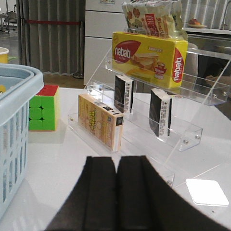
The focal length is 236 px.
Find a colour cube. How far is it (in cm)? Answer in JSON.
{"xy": [44, 107], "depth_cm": 55.3}
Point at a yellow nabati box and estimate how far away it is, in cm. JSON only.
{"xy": [149, 53], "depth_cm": 48.5}
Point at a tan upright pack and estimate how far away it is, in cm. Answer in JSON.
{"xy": [101, 121], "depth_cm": 51.0}
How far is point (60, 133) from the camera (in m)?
0.572
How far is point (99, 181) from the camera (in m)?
0.092
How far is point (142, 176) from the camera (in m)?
0.097
